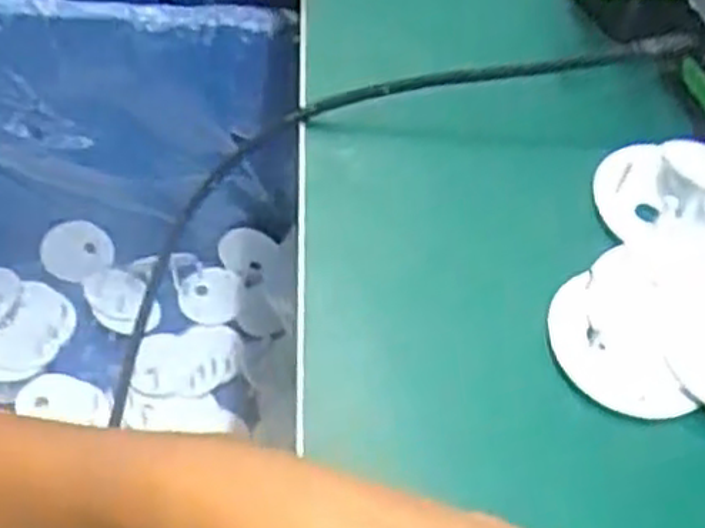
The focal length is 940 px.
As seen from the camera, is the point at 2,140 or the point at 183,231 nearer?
the point at 2,140

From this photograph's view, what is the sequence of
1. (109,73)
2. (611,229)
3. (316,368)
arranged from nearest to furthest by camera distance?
(316,368)
(611,229)
(109,73)

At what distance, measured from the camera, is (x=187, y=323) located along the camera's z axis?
0.83 m

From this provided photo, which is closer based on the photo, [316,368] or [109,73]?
[316,368]

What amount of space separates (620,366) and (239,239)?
515 millimetres

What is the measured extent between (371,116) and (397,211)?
49 mm

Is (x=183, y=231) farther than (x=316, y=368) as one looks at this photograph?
Yes

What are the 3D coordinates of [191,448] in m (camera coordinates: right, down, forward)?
(-0.048, 0.055, 0.278)

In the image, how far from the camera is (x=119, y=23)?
0.63 m

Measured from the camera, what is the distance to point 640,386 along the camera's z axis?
33.5 cm

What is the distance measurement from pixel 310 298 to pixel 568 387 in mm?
97

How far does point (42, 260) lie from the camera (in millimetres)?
821

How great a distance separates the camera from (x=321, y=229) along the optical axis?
0.36 meters

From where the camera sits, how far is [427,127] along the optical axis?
1.289 feet

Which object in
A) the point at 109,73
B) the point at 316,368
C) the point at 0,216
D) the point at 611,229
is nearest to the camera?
the point at 316,368

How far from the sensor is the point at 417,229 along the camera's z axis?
36.1 cm

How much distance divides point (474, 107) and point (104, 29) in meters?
0.34

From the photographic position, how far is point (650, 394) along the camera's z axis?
0.34 meters

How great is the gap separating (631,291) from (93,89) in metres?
0.45

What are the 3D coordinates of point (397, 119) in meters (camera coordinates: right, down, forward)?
(0.018, -0.059, 0.392)

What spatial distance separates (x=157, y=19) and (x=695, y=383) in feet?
1.45

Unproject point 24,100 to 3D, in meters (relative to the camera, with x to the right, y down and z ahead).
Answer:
(-0.232, -0.115, 0.668)

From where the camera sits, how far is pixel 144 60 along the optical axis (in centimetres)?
65.5
